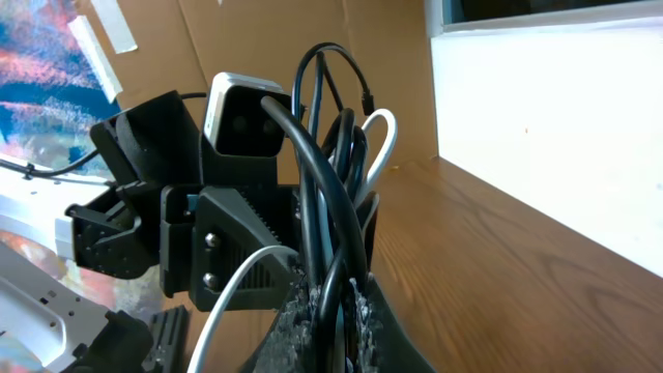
> How far away from the viewer does the point at (611, 308) sit? A rough figure will do. Spell it out.
forty-seven centimetres
> distance camera the point at (166, 303)
A rough figure will do. Spell it out.
sixty-nine centimetres
> Can you tell me whether the point at (545, 78) or the point at (202, 142) is closer to the camera?
the point at (202, 142)
> Need depth of the point at (397, 342) from the camera. A rough figure will do. Spell it out.
six centimetres
> Distance of the point at (324, 182) from the lens? A rough figure will do. Spell it out.
nine centimetres
> Is the point at (119, 273) at less than 54 centimetres from the camera?
yes
> What distance separates the point at (611, 308) from the point at (545, 78)? A rough figure will do. Spell it out.
thirty-nine centimetres
